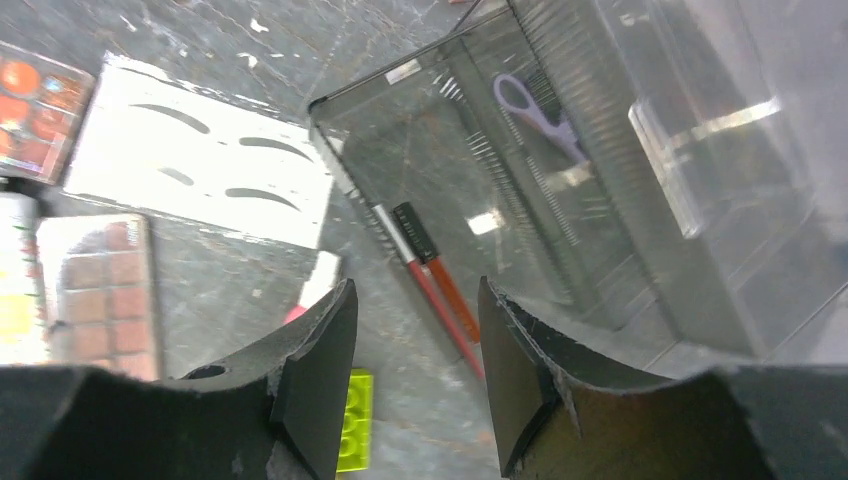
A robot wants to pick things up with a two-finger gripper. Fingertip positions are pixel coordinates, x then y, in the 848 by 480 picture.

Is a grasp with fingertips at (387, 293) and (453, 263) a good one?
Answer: Yes

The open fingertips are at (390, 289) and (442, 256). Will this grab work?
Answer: Yes

